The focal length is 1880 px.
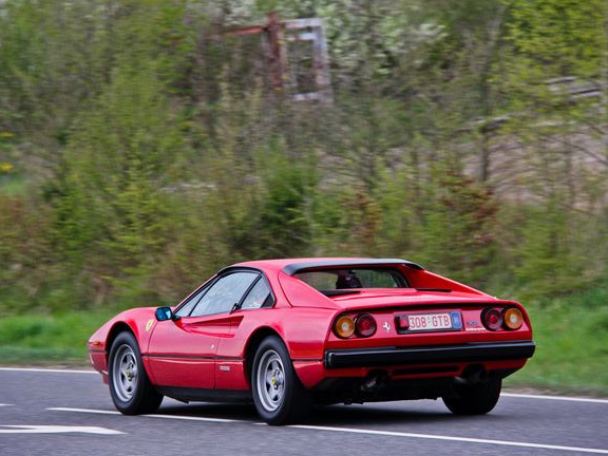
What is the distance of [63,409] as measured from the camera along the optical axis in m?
17.0

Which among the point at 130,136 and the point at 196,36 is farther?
the point at 196,36

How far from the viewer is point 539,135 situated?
31.4 metres

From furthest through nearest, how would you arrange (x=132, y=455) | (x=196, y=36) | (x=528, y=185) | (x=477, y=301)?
(x=196, y=36)
(x=528, y=185)
(x=477, y=301)
(x=132, y=455)

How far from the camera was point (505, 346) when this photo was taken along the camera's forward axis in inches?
536

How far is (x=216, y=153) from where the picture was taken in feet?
118

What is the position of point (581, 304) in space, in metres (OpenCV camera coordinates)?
(4.24, 1.17, 28.69)

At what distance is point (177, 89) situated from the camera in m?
44.8

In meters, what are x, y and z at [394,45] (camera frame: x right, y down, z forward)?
(2.09, -4.22, 43.50)

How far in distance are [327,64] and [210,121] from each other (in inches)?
134

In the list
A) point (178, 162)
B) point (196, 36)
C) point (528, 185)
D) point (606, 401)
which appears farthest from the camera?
point (196, 36)

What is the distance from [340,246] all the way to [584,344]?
33.9 ft

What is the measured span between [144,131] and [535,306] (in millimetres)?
10969

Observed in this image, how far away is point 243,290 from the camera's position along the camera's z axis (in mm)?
15009

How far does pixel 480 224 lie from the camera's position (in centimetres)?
3193

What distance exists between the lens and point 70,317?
35.4 metres

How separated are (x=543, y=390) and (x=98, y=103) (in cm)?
2139

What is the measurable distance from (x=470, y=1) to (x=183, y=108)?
14070 millimetres

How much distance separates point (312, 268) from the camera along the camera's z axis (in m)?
14.7

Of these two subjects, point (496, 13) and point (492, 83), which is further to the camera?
point (496, 13)

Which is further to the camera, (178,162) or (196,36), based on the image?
(196,36)

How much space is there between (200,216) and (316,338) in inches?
890

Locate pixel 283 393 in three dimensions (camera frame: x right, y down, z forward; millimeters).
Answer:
(-145, 1168, 13274)
